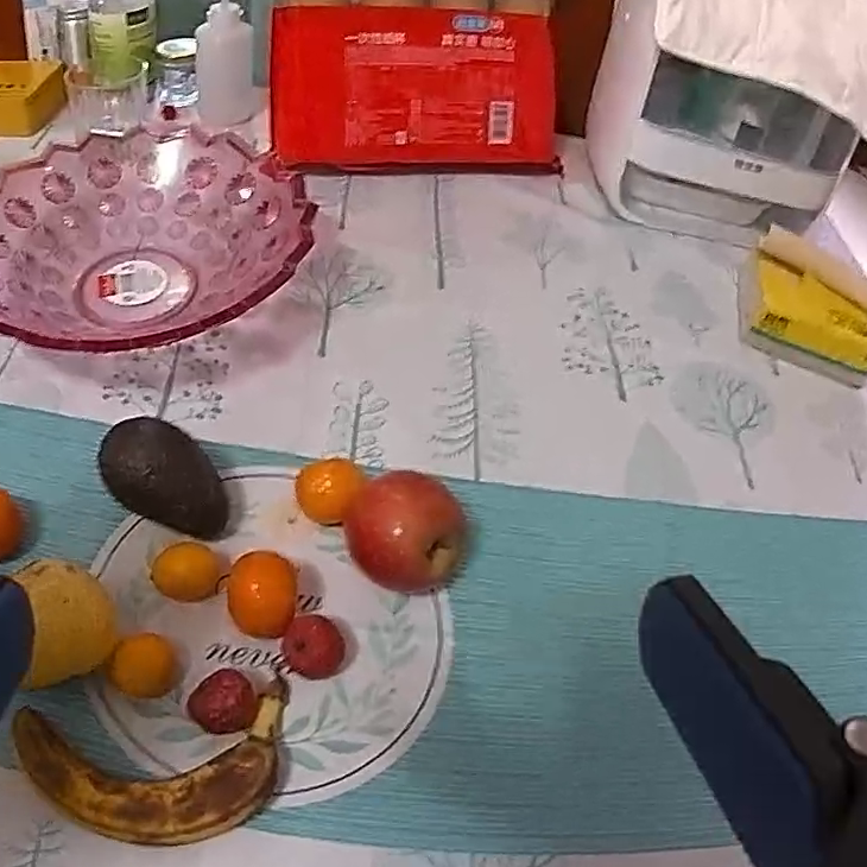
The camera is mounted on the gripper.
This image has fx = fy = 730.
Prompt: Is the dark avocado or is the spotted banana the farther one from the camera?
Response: The dark avocado

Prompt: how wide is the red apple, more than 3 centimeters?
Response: Yes

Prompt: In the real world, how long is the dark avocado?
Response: 8.2 centimeters

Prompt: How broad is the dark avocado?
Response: 5.2 centimeters

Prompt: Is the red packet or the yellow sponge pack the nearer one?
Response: The yellow sponge pack

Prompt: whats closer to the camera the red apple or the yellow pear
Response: The yellow pear

